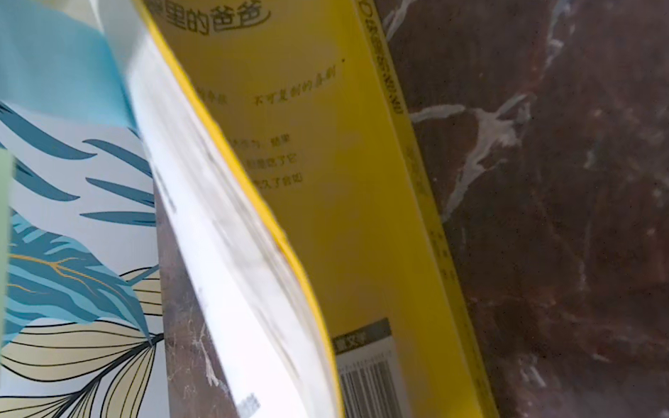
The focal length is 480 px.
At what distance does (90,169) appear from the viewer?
25.92 inches

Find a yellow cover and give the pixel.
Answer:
(319, 162)

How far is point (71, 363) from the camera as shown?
60.2cm

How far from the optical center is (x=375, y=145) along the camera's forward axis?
5.87 inches

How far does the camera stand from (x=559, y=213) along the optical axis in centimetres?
11.7

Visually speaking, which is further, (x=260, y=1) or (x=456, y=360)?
(x=260, y=1)

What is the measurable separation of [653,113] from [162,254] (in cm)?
57.8

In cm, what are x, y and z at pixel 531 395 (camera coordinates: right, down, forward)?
(5.1, 4.5, 12.2)

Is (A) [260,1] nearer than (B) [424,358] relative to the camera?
No

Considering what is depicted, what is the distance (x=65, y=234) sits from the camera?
628 mm

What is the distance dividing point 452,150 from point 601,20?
50 mm

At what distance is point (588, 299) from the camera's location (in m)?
0.110

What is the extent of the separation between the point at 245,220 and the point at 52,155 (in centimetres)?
66.7

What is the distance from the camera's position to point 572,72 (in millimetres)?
115

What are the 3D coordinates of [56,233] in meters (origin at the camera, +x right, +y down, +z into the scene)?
(-0.368, 0.032, 0.622)

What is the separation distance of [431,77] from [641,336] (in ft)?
0.300

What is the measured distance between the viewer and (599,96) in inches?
4.29

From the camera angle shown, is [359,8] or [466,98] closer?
[466,98]
